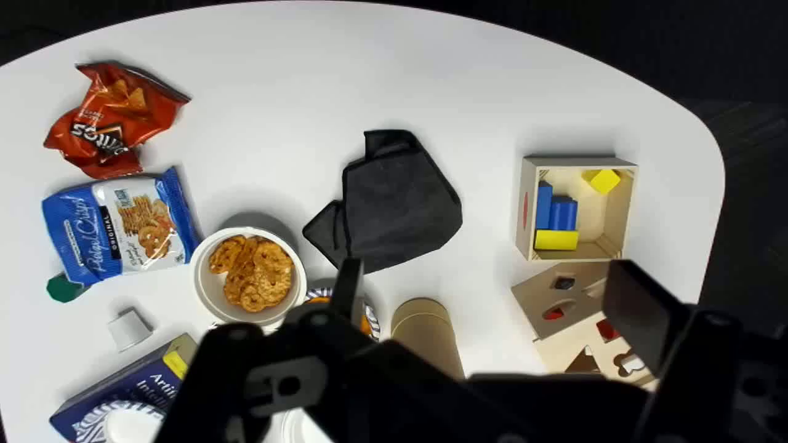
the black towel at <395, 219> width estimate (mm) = 207
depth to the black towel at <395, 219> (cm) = 61
